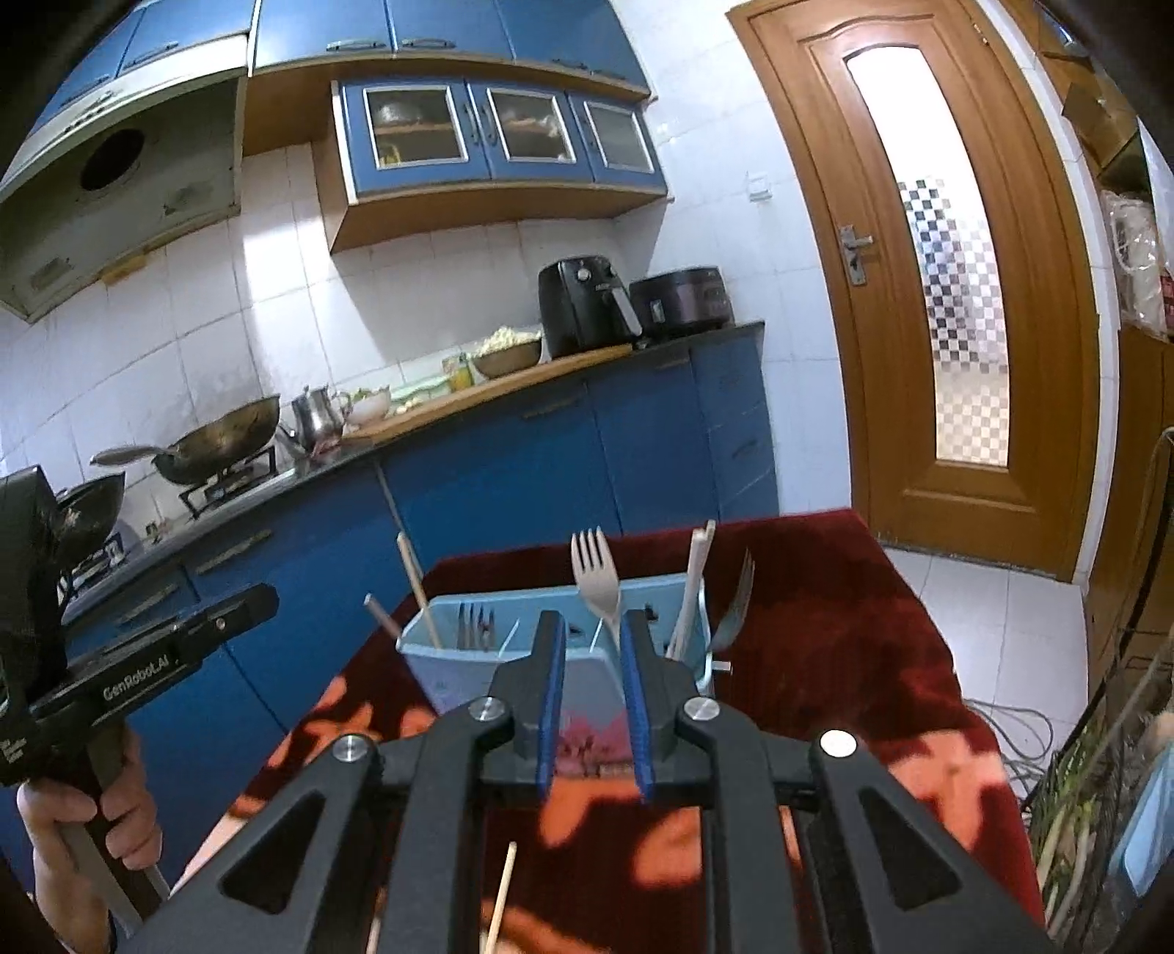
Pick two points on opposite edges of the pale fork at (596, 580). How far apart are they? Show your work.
Real size ≈ 7.5 cm
Endpoints: (582, 532), (617, 647)
Size in pixels = √((617 - 582)² + (647 - 532)²) = 120 px
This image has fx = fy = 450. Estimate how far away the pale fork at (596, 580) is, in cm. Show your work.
Depth = focal length · real size / size in pixels = 450 · 7.5 / 120 = 28.1 cm
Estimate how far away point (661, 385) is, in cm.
108.7
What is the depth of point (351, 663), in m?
0.44
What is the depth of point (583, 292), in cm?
112.0
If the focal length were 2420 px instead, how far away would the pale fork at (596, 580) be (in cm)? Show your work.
Depth = focal length · real size / size in pixels = 2420 · 7.5 / 120 = 151.2 cm
